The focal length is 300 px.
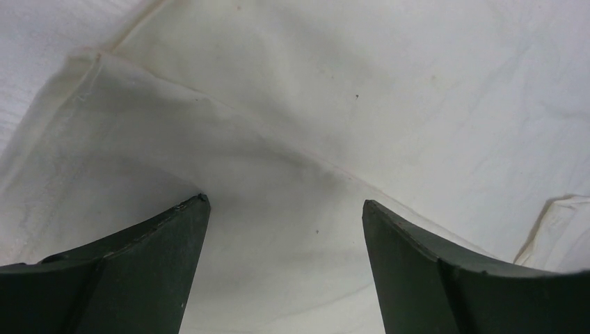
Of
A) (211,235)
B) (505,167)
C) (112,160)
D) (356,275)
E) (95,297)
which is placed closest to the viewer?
(95,297)

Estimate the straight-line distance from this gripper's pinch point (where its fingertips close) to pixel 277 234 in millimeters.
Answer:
35

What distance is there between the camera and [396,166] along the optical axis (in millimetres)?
195

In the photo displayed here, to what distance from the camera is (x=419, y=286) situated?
0.082 metres

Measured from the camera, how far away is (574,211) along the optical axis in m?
0.328

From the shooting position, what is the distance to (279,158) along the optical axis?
16.0cm

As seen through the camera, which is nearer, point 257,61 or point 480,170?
point 257,61

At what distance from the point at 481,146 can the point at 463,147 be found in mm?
19

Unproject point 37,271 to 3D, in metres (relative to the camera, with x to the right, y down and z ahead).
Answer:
(-0.048, 0.019, 0.055)

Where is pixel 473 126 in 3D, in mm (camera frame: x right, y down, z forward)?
(127, -31, 210)

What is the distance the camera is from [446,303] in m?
0.068

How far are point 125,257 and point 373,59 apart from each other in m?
0.144

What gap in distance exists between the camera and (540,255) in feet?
1.102

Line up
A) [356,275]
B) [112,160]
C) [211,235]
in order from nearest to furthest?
[112,160] → [211,235] → [356,275]

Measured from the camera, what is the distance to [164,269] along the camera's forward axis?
105mm

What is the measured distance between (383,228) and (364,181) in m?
0.075

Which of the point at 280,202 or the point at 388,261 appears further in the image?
the point at 280,202

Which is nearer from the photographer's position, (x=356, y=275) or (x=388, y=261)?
(x=388, y=261)

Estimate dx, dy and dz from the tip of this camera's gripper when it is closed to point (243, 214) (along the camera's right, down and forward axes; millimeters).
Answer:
(-22, 7, 14)

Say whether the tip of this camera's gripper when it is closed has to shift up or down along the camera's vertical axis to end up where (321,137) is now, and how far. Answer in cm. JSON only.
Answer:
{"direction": "up", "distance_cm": 3.5}

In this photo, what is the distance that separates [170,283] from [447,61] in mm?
188

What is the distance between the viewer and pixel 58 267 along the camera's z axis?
0.063 metres

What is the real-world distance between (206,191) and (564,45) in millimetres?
269

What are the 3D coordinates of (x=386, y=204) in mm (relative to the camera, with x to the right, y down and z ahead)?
(64, 23, 205)

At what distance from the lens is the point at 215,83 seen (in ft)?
0.436

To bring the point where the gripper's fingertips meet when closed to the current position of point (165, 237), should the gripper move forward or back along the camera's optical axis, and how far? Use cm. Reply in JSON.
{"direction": "back", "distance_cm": 4.4}

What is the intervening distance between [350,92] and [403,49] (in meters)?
0.039
